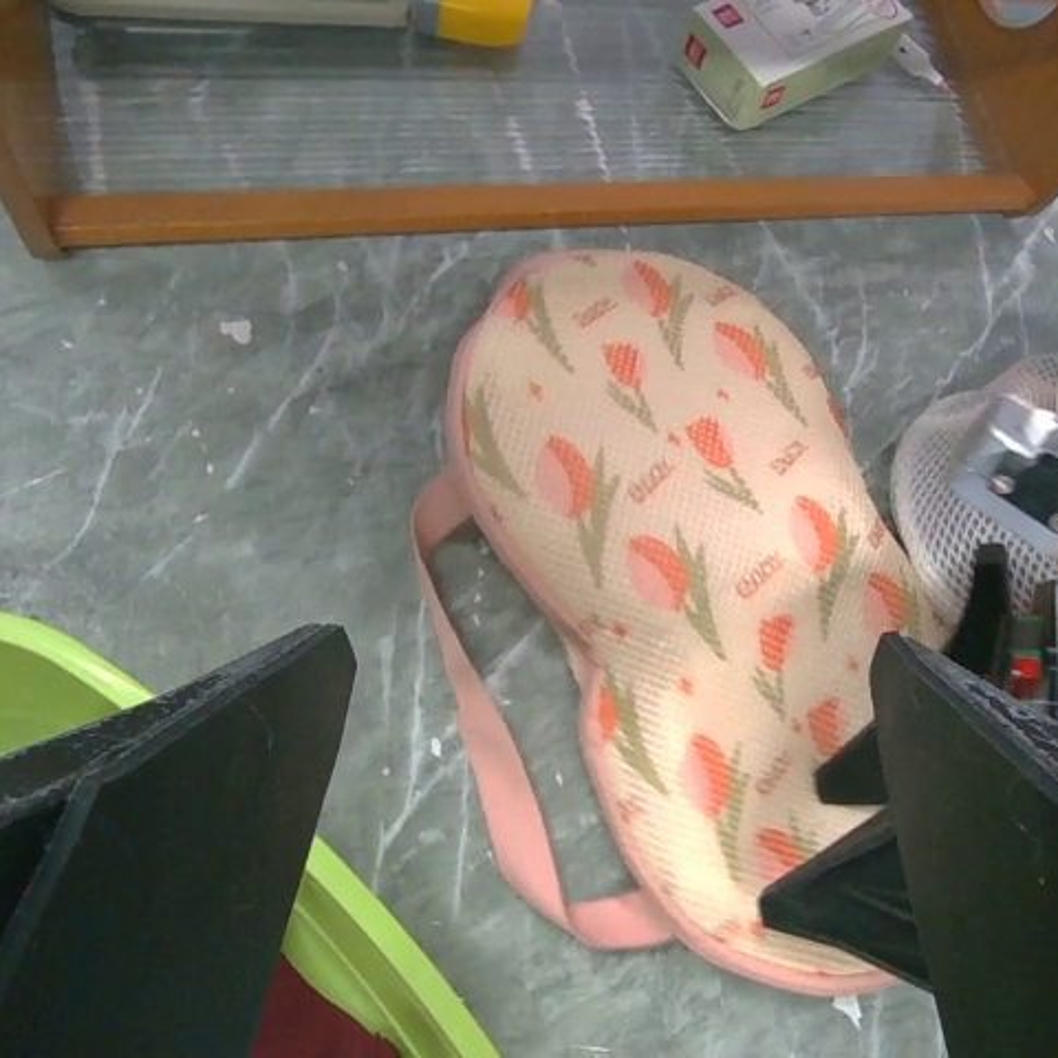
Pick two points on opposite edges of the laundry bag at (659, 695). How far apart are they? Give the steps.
Actual size ~ 27.4 cm
Endpoints: (623, 948), (721, 279)
Size in pixels = sqrt((721 - 623)**2 + (948 - 279)**2) = 676 px
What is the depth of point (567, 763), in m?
0.37
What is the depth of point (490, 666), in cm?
37.8
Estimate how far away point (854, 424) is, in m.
0.46
